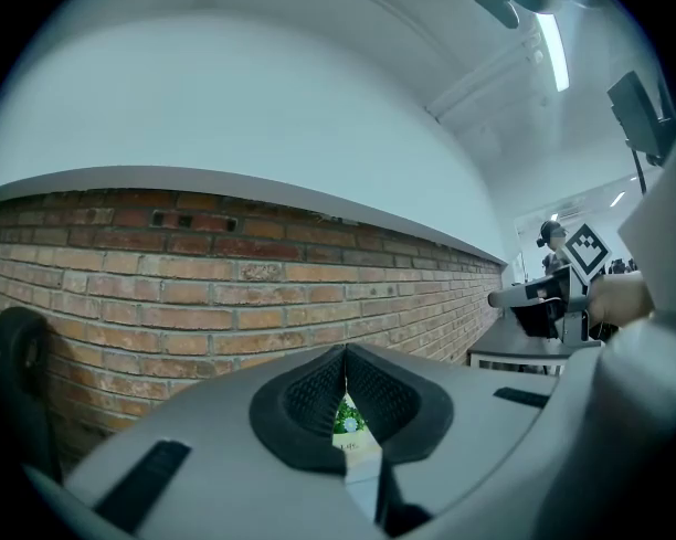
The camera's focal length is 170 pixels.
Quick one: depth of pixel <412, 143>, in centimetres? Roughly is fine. Approximately 69cm
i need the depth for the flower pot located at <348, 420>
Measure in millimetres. Approximately 327mm
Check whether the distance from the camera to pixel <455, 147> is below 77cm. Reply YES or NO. NO
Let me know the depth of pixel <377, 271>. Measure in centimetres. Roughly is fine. Approximately 60cm
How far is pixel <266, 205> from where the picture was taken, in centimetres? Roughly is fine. Approximately 43cm
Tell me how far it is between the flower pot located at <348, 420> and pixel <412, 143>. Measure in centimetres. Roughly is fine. Approximately 113cm
